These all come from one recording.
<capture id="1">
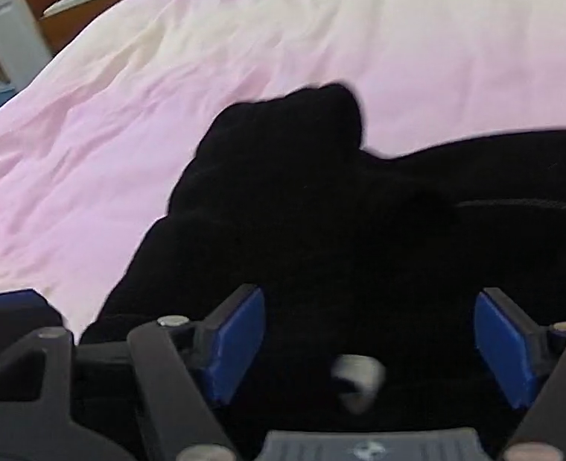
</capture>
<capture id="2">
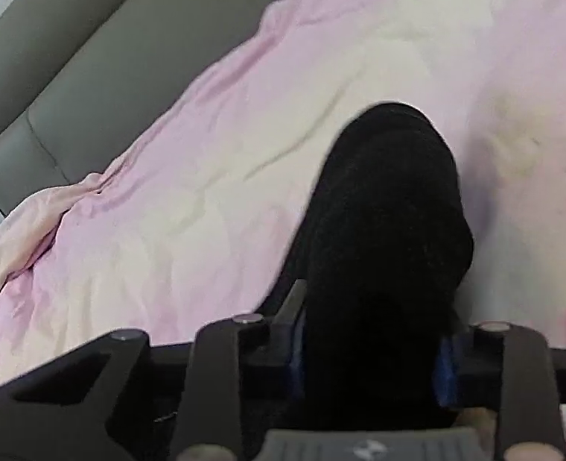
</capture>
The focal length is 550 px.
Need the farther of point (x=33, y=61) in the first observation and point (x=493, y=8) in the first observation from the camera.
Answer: Point (x=33, y=61) in the first observation
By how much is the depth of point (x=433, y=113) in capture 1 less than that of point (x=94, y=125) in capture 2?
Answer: 89 centimetres
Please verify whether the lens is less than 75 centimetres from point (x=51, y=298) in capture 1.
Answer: Yes
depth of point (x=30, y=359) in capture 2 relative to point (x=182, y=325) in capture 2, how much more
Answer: 21 centimetres
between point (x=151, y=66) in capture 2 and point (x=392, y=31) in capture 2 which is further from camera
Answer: Point (x=151, y=66) in capture 2
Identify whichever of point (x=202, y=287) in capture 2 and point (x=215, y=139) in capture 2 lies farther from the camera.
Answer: Point (x=215, y=139) in capture 2
